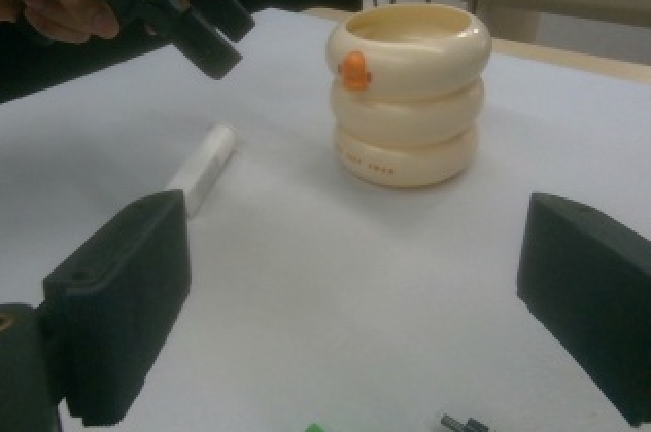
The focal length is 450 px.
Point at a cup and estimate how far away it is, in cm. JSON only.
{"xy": [406, 93], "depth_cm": 25.7}
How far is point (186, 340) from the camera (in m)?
0.22
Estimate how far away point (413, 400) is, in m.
0.19
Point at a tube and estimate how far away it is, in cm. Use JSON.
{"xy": [204, 165], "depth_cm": 31.7}
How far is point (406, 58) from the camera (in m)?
0.25
